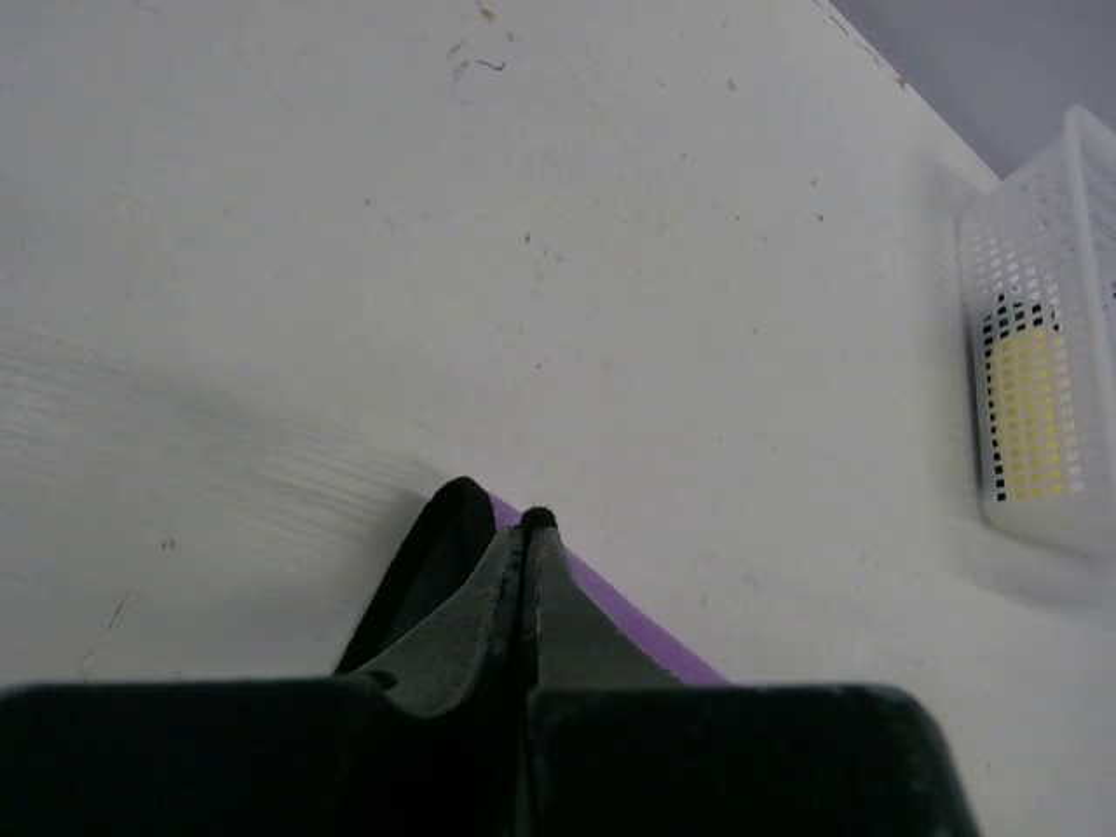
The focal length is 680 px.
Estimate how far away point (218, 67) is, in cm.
25.7
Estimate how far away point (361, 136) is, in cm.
28.6
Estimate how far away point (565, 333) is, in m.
0.33
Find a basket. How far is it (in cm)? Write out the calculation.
Position in the image: (1036, 239)
Endpoints: (1037, 157), (1037, 537)
Size in the image = 537 - 157 = 380 px
Real size: about 29.4 cm
Depth = focal length * real size / size in the image = 680 * 29.4 / 380 = 52.6 cm
